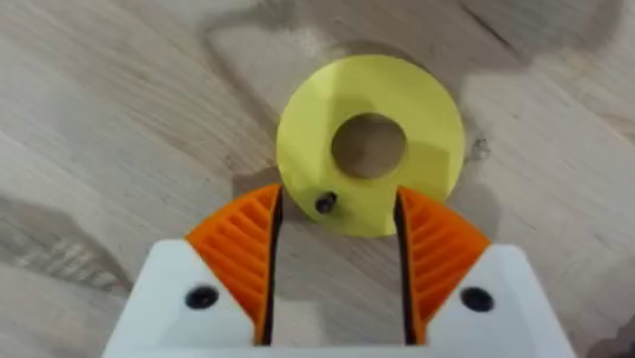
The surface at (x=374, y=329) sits 10 inches from the camera.
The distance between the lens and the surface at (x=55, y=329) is 10 inches.
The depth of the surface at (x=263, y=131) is 9 inches.
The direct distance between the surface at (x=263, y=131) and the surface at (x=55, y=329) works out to 7 inches.
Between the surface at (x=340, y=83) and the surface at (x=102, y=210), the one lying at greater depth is the surface at (x=102, y=210).
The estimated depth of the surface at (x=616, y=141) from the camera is 8 inches.
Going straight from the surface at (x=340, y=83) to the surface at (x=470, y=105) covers 3 inches.
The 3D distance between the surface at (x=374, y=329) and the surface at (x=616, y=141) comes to 6 inches.
